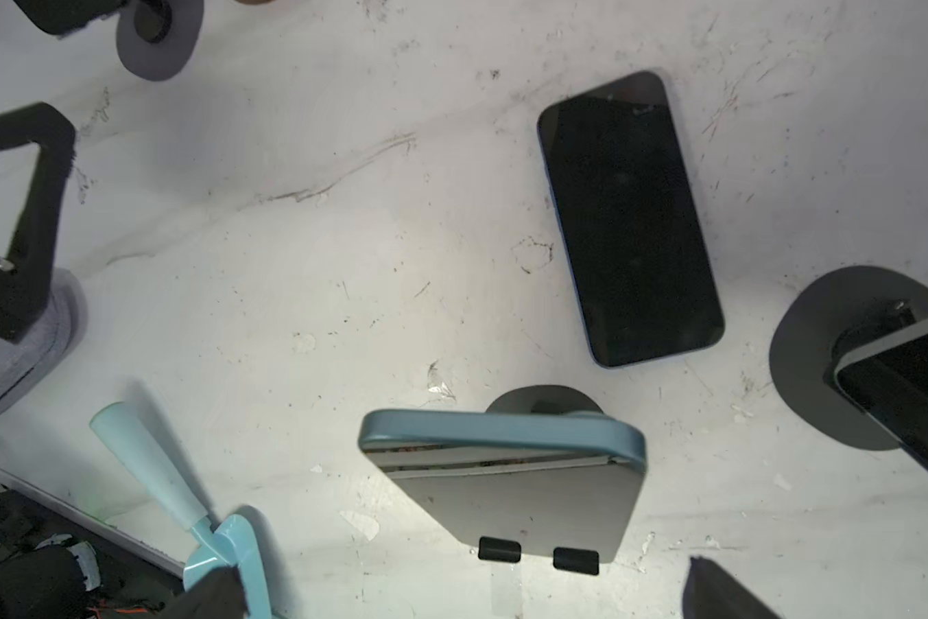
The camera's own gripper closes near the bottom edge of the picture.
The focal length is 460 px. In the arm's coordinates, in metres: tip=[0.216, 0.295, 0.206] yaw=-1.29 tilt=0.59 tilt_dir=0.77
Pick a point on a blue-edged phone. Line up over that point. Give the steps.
Blue-edged phone: pixel (501, 473)
Where the gripper would land: (549, 426)
Offset right in the picture ≈ 0.006 m (measured in the arm's xy plane; from this camera angle, the point appears left of the landing spot)
Offset up in the picture ≈ 0.016 m (measured in the arm's xy plane; from this camera angle, the point appears below the landing spot)
Picture right, in the arm's axes = (cos(yaw), sin(yaw)) = (cos(-1.29), sin(-1.29)) = (0.277, -0.961)
Picture up, in the arm's axes = (-sin(yaw), cos(yaw)) = (0.961, 0.277)
Move = offset right × picture right + offset up × picture up = 0.006 × (0.277, -0.961) + 0.016 × (0.961, 0.277) = (0.017, -0.001) m
New position = tip + move = (0.216, 0.295) + (0.017, -0.001) = (0.233, 0.294) m
Distance to move = √(0.017² + (-0.001)²) = 0.017 m
Lined up before moving (within 0.02 m)? 0.017 < 0.02, so yes
